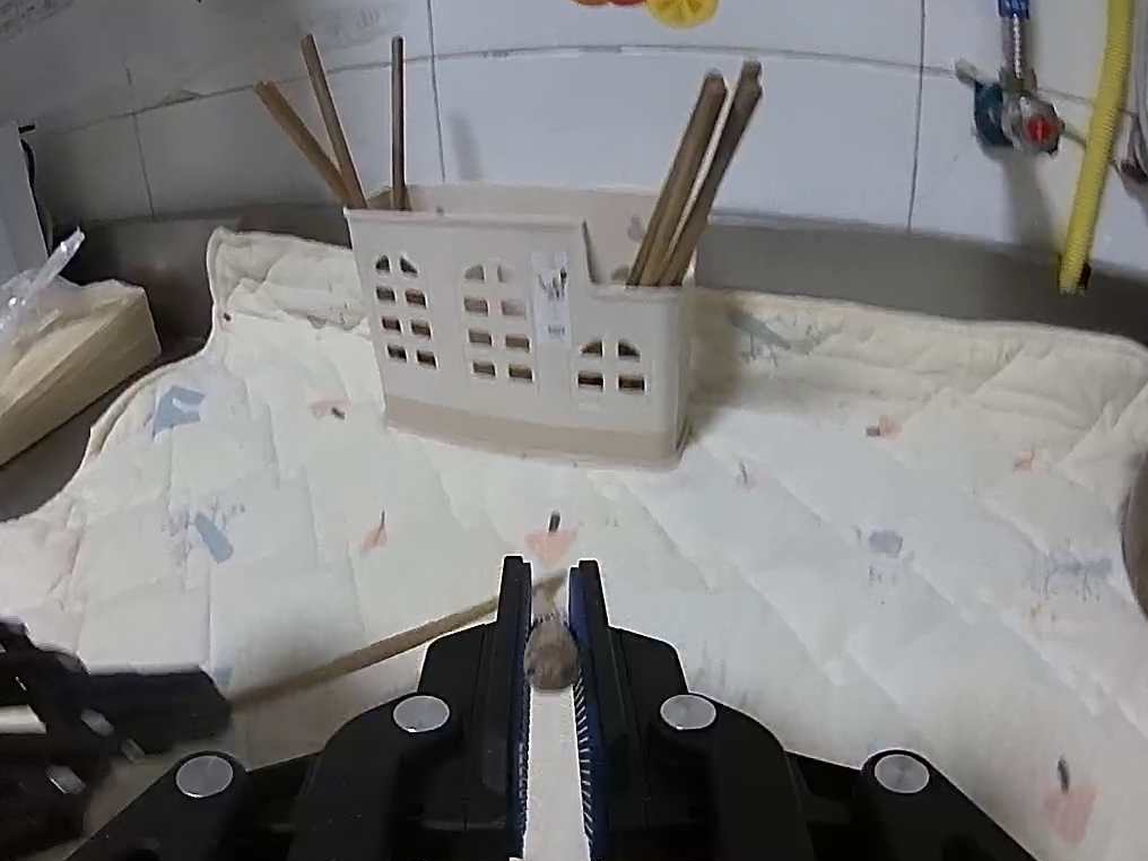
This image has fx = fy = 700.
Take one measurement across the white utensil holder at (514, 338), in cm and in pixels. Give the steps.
Real size ≈ 15.6 cm
Opposite edges: (510, 451), (522, 188)
Apparent size = √((522 − 510)² + (451 − 188)²) = 263 px
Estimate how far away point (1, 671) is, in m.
0.15
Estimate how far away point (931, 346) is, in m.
0.40
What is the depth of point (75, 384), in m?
0.49
